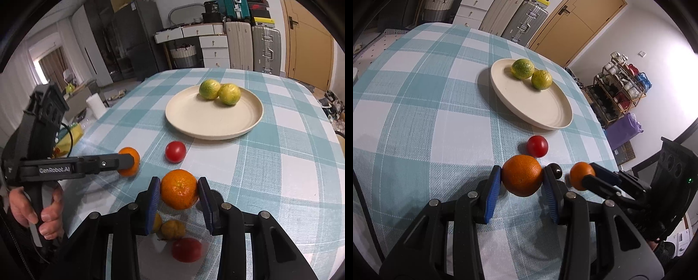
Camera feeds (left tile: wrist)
Q1. What's the camera's distance to the red fruit near [186, 250]?
A: 14.9 cm
B: 10.3 cm
A1. B

Q2. Please tell me whether the mandarin near [179, 192] or the desk near [291, 172] is farther from the camera.
A: the desk
B: the mandarin
A2. A

Q3. Jaw opening for the red tomato near [175, 151]?
A: 3.2 cm
B: 6.8 cm
C: 14.3 cm
D: 30.0 cm
A3. A

Q4. which of the plate near [202, 127] and the red tomato near [175, 151] does the camera see from farther away
A: the plate
B: the red tomato
A4. A

